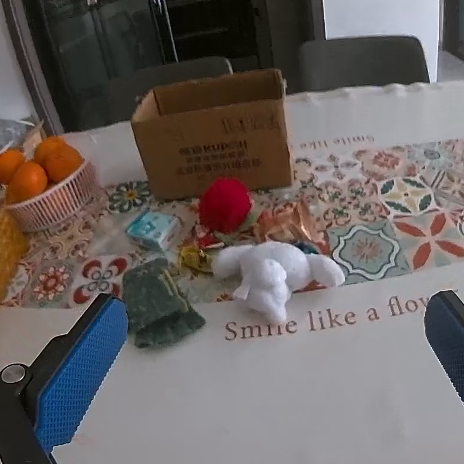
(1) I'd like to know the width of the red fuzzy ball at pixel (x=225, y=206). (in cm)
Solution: I'd say 6.5 cm.
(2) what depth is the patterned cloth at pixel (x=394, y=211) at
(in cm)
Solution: 50.4 cm.
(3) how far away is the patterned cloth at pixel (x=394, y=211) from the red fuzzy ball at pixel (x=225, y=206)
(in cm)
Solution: Roughly 24.0 cm.
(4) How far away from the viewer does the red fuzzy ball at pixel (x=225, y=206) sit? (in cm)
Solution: Around 47.4 cm.
